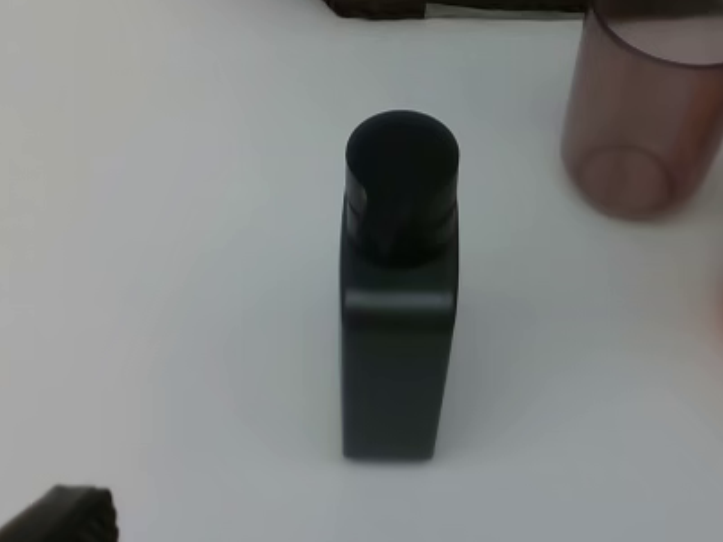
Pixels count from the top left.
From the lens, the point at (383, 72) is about 51.4 centimeters away.
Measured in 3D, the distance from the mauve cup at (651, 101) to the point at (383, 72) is 15.9 centimeters.
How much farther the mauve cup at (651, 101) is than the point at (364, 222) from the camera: 10.2 centimeters.
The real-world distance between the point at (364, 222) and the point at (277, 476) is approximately 14.1 centimeters.
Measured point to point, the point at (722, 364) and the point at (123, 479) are 23.0 centimeters apart.
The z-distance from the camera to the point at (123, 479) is 39.4 centimeters.
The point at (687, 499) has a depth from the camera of 39.1 centimeters.
